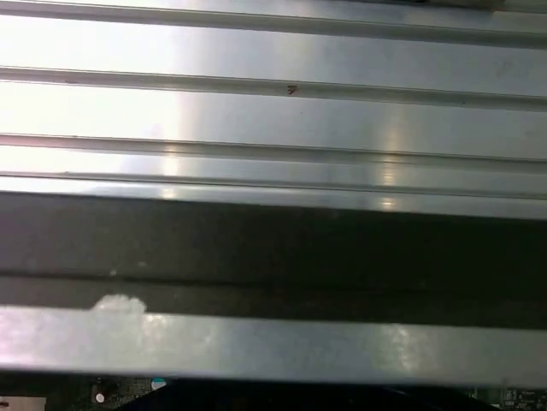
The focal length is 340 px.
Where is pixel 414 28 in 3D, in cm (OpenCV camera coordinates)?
(9.0, -11.5, 21.3)

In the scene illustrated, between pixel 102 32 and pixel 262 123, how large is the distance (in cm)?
11.4

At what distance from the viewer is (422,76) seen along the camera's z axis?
0.214 m

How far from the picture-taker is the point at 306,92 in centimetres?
21.4

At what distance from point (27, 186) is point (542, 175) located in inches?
13.18

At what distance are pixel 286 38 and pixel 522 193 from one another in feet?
0.604

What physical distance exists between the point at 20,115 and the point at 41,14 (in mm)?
62

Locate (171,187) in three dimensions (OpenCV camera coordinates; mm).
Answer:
(-64, -14, 215)

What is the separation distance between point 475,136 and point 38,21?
283 mm

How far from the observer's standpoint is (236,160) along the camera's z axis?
0.218m

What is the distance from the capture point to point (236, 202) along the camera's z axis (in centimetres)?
21.3

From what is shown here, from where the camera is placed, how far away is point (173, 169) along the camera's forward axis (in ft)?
0.714

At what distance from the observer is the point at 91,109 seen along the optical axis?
210 mm

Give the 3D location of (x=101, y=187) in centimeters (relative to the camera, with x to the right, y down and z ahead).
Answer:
(-10.8, -1.4, 21.2)

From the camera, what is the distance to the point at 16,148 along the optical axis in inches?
8.26

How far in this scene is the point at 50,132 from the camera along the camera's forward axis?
8.19 inches

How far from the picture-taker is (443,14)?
0.699 feet

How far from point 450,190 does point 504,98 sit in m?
0.069
